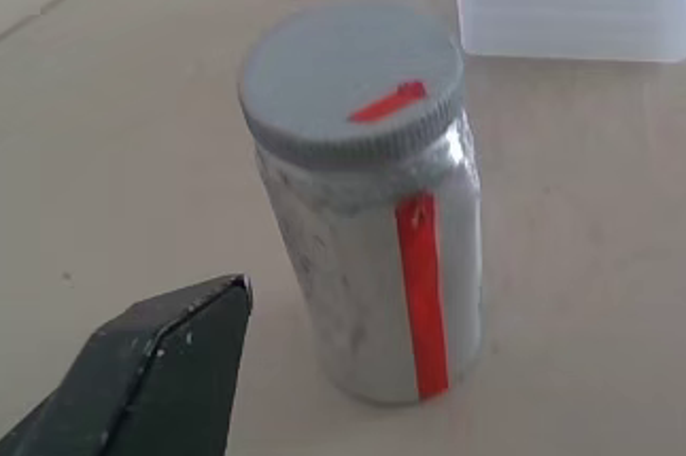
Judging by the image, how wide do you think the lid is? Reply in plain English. Looks like 4.6 cm.
